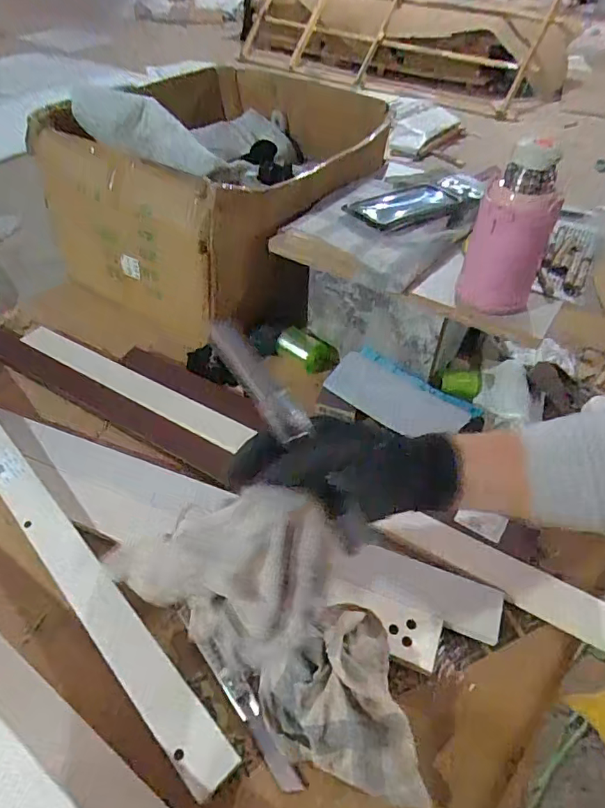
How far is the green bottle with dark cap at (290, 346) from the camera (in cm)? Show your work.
Edge pixels: (251, 331), (339, 361)
Real size ≈ 16.4 cm
Apparent size = √((339 - 251)² + (361 - 331)²) = 93 px
Focal length ≈ 510 px
Distance = focal length · real size / apparent size = 510 · 16.4 / 93 = 89.9 cm
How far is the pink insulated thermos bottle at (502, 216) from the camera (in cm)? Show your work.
Edge pixels: (545, 139), (483, 313)
Real size ≈ 22.7 cm
Apparent size = √((545 - 483)² + (313 - 139)²) = 185 px
Distance = focal length · real size / apparent size = 510 · 22.7 / 185 = 62.6 cm
